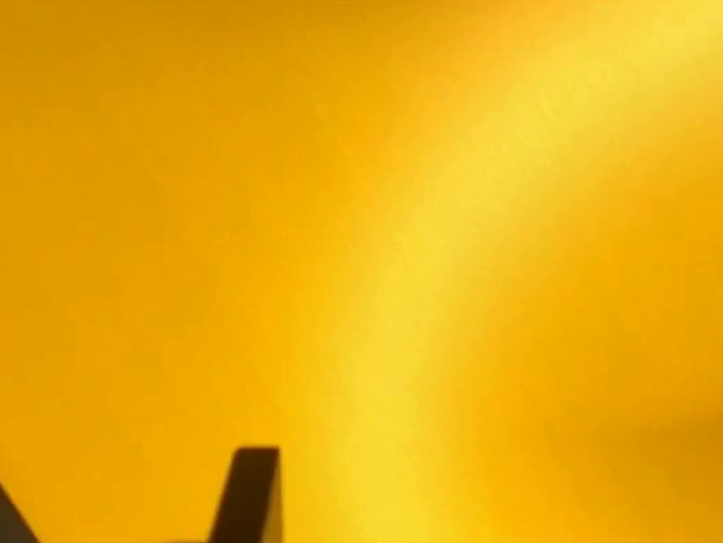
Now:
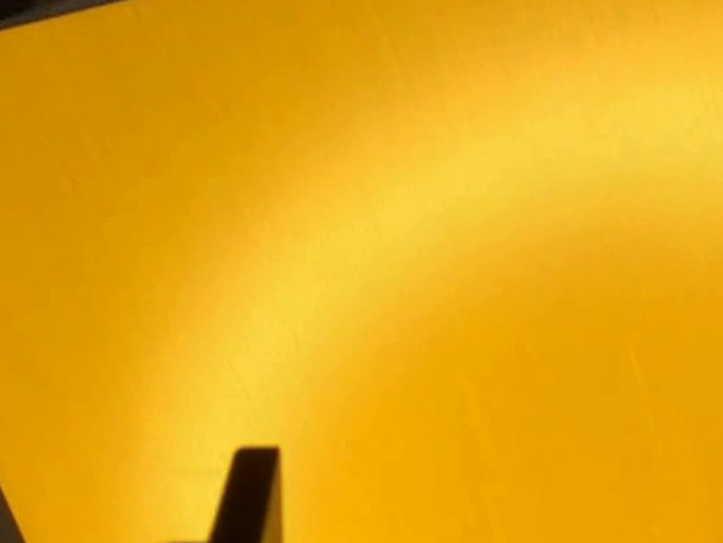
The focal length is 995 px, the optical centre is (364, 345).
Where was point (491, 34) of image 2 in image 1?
out of view
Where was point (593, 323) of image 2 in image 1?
out of view
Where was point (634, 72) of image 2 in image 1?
out of view
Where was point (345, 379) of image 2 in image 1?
[191, 135]
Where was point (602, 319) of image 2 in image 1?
out of view
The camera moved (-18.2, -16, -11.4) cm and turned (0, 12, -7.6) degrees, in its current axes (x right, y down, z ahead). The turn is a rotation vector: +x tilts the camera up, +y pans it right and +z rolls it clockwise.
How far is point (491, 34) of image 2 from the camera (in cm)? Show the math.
Same point in image 1: out of view, so can't triangulate
Depth ≈ 54.4 cm
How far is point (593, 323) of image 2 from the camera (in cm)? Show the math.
Same point in image 1: out of view, so can't triangulate
Depth ≈ 61.0 cm
